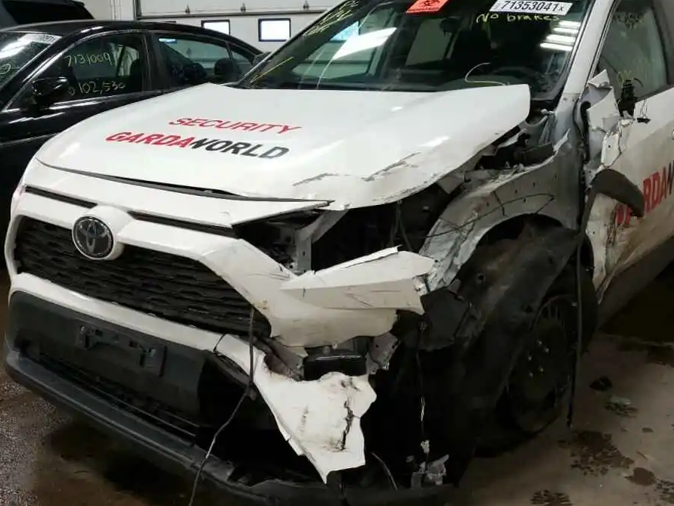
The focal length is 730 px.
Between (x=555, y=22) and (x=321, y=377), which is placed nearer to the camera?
(x=321, y=377)

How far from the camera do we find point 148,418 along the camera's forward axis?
209cm

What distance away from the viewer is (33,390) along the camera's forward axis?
2320mm

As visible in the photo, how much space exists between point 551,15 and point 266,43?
24.8 feet

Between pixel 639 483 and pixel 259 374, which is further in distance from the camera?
pixel 639 483

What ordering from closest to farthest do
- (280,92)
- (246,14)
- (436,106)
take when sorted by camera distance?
(436,106) < (280,92) < (246,14)

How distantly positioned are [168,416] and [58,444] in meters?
0.84

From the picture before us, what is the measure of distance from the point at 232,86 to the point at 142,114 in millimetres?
636

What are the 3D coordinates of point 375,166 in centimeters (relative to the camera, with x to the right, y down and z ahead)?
(10, -22, 186)

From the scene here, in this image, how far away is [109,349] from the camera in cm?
207

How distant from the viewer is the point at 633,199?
8.84 ft

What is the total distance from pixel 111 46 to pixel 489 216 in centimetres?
361

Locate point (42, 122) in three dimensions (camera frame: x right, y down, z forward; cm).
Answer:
(-176, -78, 440)

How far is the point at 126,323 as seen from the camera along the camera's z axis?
2.04 meters

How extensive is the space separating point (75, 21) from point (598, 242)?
385 cm

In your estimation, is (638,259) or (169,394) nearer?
(169,394)

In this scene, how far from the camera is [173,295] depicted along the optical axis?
1.96 meters

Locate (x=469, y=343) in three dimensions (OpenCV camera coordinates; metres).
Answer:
(0.36, 0.24, 1.95)

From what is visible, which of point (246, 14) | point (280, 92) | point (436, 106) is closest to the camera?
point (436, 106)

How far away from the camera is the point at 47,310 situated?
2234mm

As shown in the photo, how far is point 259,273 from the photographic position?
1731 mm

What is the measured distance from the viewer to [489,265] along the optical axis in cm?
212

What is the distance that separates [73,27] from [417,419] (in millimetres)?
3921
